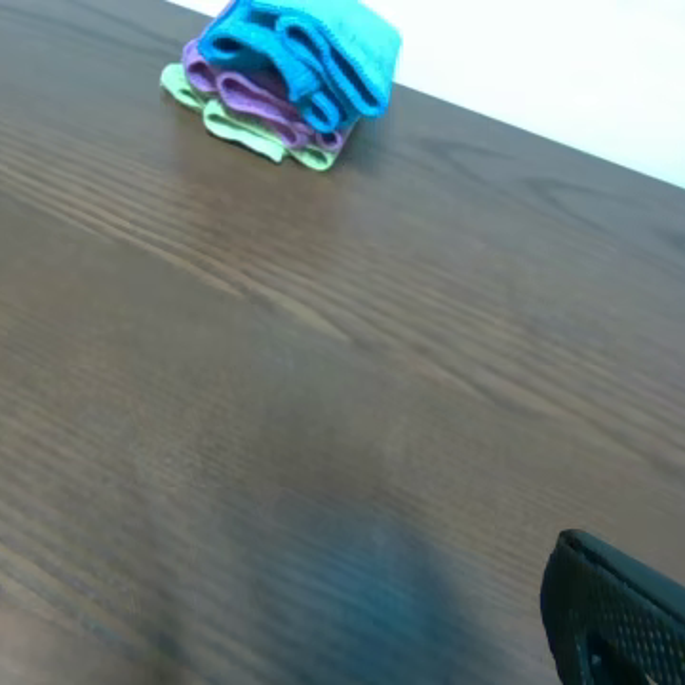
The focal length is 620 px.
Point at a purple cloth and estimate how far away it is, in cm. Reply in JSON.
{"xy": [248, 92], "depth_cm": 40.2}
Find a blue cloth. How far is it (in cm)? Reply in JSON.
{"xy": [324, 40], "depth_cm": 35.3}
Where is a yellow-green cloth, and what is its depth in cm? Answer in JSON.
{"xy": [227, 124], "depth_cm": 42.4}
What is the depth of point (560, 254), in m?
0.424
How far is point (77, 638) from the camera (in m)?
0.203
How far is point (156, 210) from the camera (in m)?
0.368
